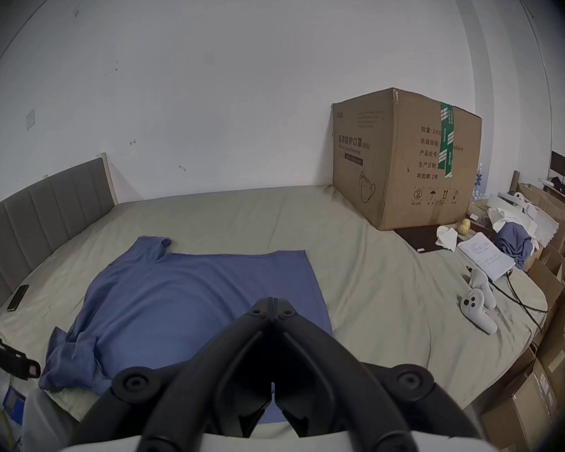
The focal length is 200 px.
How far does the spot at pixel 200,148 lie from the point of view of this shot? 104.2cm, roughly.
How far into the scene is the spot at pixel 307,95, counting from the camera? About 96.5cm.
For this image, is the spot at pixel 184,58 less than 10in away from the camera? No.
